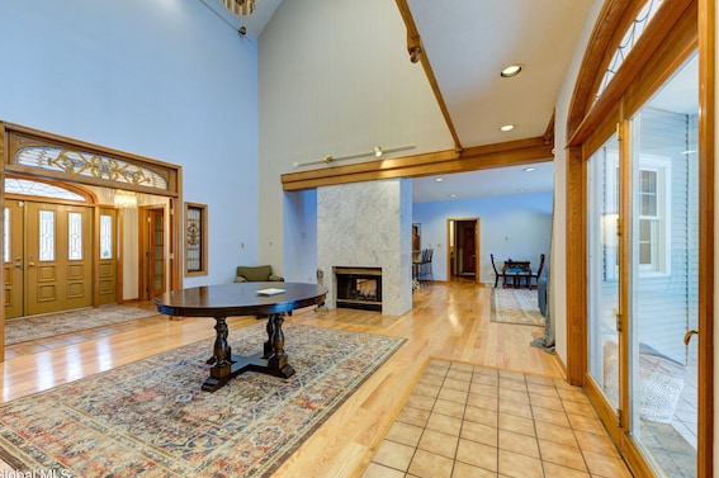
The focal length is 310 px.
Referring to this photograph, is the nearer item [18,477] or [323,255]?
[18,477]

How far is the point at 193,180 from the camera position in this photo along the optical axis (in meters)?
5.41

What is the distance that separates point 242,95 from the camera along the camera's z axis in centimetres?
643

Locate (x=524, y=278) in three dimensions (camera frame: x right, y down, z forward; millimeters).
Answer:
(4849, 1141, 9461)

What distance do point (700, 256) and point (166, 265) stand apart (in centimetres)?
605

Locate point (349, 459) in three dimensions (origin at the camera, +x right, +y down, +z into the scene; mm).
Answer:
(-66, 1267, 1835)

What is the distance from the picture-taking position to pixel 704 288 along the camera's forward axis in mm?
996

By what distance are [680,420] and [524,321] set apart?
12.0 ft

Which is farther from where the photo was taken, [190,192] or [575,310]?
[190,192]

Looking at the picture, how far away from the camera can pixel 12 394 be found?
2.51m

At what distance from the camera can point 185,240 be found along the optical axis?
529 cm

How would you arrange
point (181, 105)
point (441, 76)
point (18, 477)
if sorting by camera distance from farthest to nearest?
point (181, 105)
point (441, 76)
point (18, 477)

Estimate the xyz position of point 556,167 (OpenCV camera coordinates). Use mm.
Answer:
(2096, -771, 3399)

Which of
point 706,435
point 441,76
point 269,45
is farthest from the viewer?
point 269,45

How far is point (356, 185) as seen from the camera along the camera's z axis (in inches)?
223

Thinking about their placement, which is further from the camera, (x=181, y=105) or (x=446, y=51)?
(x=181, y=105)

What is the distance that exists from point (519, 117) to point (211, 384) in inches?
159

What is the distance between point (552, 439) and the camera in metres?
2.04

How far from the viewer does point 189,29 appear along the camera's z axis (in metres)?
5.37

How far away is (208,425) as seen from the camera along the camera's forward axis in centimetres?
211

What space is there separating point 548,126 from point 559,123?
3.04ft

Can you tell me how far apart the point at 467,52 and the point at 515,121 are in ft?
5.68

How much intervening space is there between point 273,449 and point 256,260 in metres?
5.23
